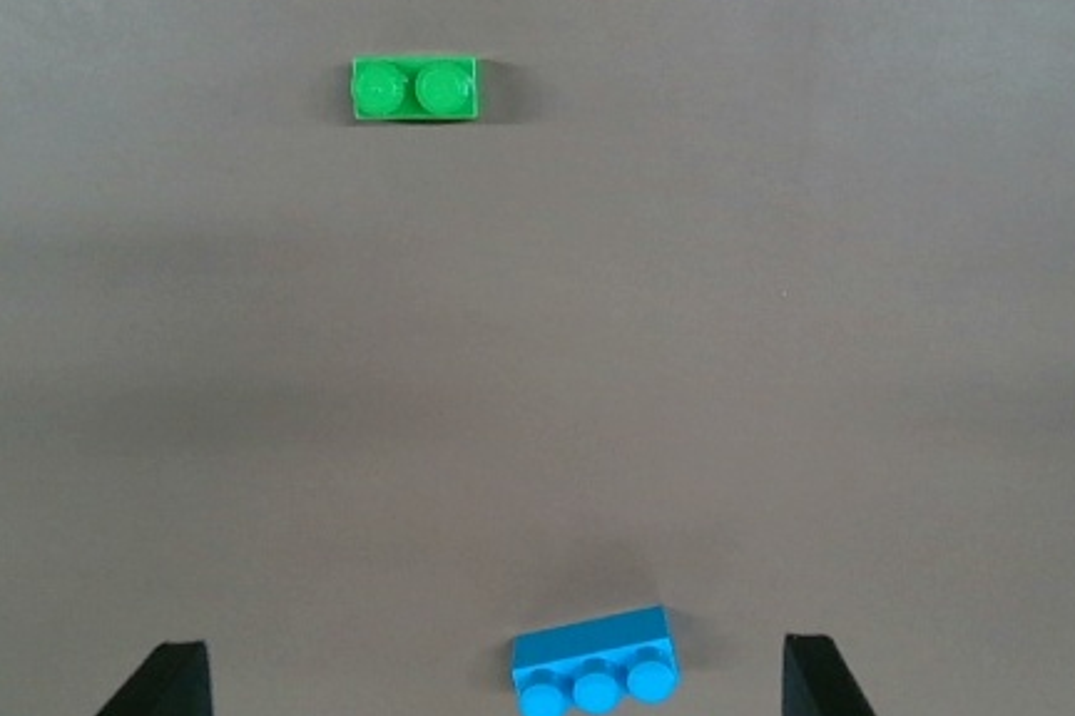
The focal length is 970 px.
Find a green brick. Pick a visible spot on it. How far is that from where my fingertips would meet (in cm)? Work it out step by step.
Where the fingertips would meet: pixel (502, 655), depth ~ 16.4 cm
Green brick: pixel (391, 88), depth ~ 47.4 cm
Ahead = object depth - fingertip depth = 47.4 - 16.4 = 31.0 cm
Right of the fingertips ~ -7.4 cm
Down from the fingertips ~ -16.2 cm
Straight-line distance = sqrt(ahead**2 + right**2 + down**2) = sqrt(31.0**2 + (-7.4)**2 + (-16.2)**2) = 35.8 cm
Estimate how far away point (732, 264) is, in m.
0.545
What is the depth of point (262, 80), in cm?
52.1
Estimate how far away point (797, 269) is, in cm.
54.6
